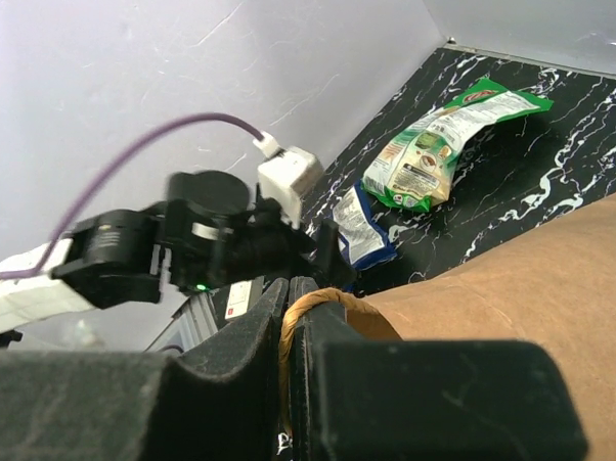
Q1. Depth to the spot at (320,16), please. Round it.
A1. Looks like 71 centimeters.

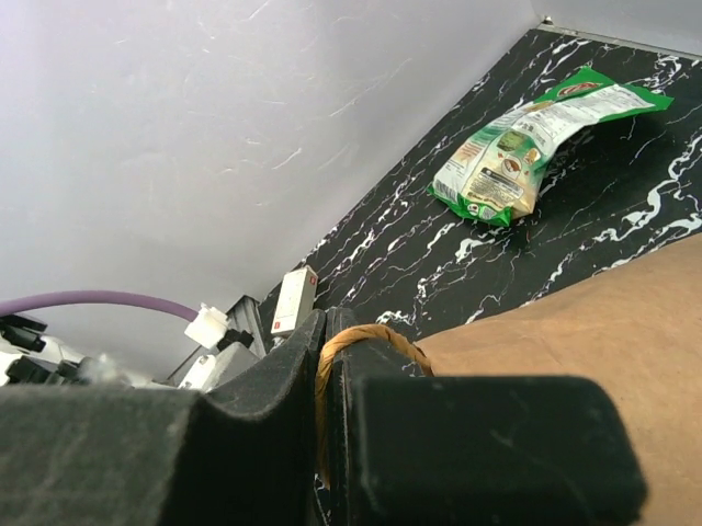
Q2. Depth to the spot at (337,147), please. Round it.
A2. Looks like 75 centimeters.

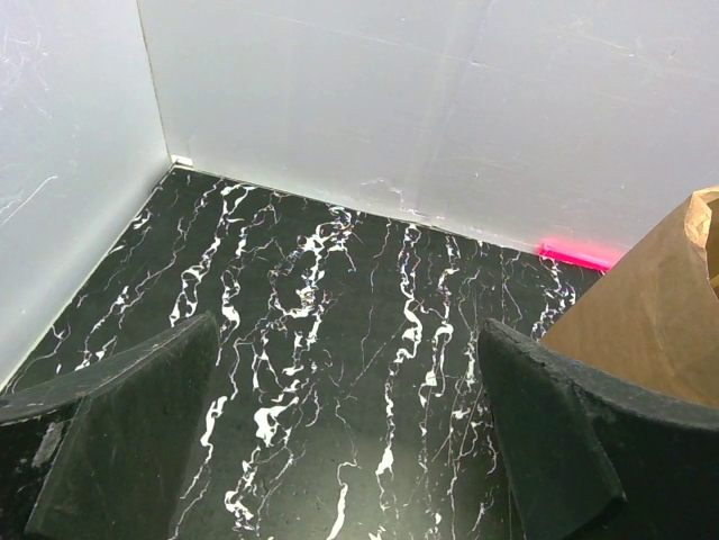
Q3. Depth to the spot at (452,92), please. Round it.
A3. Looks like 55 centimeters.

